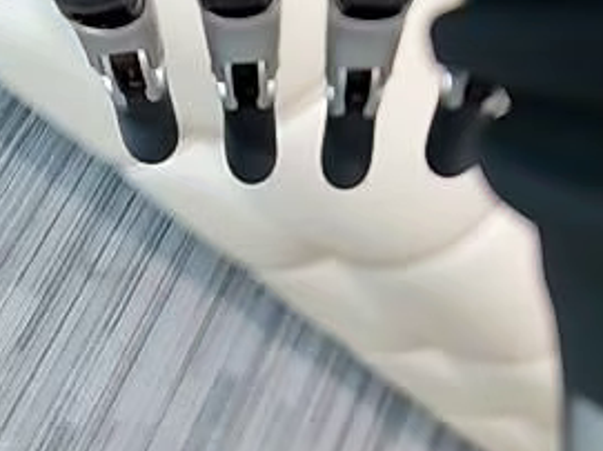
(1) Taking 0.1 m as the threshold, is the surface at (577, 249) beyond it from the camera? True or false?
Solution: false
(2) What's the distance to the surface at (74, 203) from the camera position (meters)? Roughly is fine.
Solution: 0.76 m
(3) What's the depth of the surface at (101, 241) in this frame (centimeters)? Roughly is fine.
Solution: 77 cm
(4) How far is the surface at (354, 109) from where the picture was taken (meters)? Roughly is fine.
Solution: 0.17 m
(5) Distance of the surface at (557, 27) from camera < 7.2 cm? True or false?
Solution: true
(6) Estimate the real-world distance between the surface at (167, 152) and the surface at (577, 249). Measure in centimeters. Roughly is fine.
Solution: 14 cm
